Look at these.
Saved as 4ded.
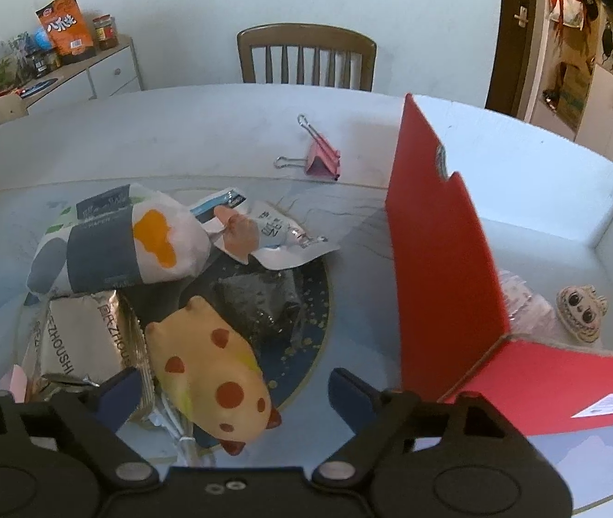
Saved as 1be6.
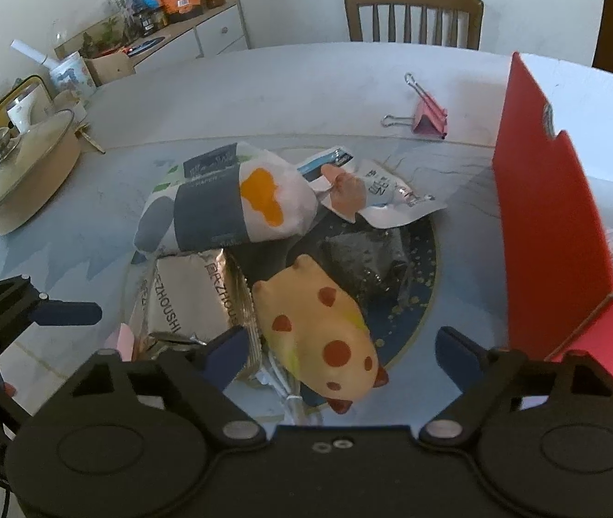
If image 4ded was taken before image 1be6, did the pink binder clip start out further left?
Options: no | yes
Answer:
yes
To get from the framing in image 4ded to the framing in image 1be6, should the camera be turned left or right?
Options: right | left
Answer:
left
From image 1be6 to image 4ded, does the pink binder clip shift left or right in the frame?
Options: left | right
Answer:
left
